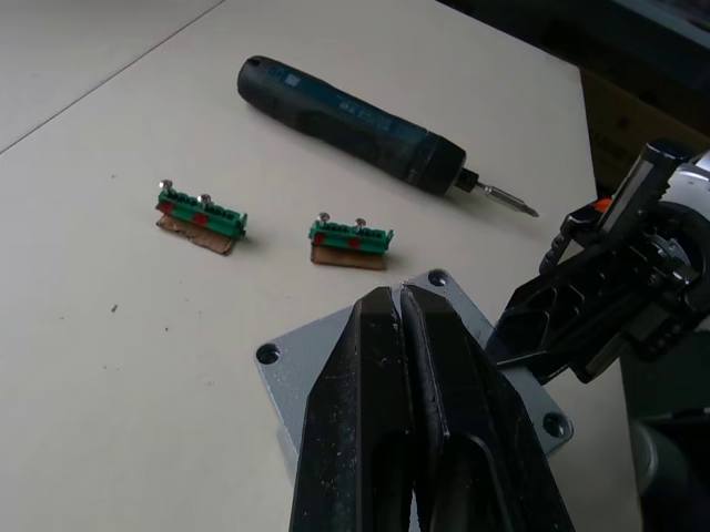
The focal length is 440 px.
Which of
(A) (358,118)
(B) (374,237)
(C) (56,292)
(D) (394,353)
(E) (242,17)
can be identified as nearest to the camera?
(D) (394,353)

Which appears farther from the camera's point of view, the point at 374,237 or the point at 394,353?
the point at 374,237

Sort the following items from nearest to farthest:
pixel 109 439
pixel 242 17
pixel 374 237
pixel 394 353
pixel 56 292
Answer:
1. pixel 394 353
2. pixel 109 439
3. pixel 56 292
4. pixel 374 237
5. pixel 242 17

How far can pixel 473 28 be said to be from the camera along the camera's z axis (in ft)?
1.757

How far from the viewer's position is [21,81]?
27.1 centimetres

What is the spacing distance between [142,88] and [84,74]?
0.119 feet

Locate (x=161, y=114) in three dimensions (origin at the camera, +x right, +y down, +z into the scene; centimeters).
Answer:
(-12.9, -9.9, 28.9)

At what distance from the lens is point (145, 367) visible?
194 mm

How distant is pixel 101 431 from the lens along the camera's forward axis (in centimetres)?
17.4

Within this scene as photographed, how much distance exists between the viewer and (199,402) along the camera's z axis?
19.2 cm

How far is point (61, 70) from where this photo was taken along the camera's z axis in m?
0.286

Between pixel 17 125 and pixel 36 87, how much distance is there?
38 mm

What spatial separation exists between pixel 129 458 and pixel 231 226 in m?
0.119

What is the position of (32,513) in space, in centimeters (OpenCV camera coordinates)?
(-11.4, 8.8, 15.3)

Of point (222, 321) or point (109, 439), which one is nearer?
point (109, 439)

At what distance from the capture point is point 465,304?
0.142m

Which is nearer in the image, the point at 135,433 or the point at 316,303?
the point at 135,433

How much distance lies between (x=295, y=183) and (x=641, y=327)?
20.7 centimetres

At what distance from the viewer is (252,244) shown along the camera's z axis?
250 mm

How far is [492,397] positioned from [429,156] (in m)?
0.251

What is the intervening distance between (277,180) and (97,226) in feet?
0.355

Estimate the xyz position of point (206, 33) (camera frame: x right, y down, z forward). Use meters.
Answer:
(-0.124, -0.191, 0.362)

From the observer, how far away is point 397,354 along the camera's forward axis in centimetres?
6.9
